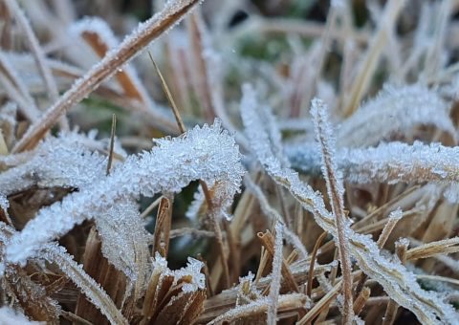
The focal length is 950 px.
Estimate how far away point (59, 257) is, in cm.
14.5
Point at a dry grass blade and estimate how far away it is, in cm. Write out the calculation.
Pixel: (202, 183)
Endpoints: (148, 53), (229, 286)
Size in pixels = √((229 − 148)² + (286 − 53)²) = 247 px
Actual size ≈ 4.2 cm
Distance from the camera = focal length × actual size ÷ size in pixels = 950 × 4.2 ÷ 247 = 16.2 cm
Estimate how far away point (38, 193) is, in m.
0.167
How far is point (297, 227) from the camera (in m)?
0.167
